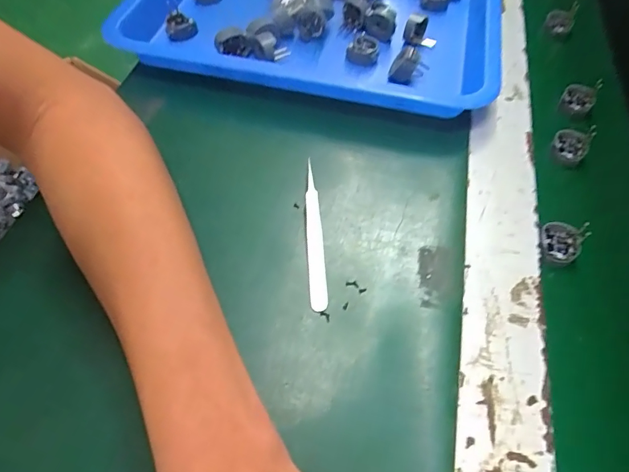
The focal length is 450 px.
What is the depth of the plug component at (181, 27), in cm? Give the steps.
Opposite edges: (165, 26), (197, 26)
Real size: about 3.0 cm
Apparent size = 197 - 165 = 32 px
Depth = focal length * real size / apparent size = 450 * 3.0 / 32 = 42.2 cm
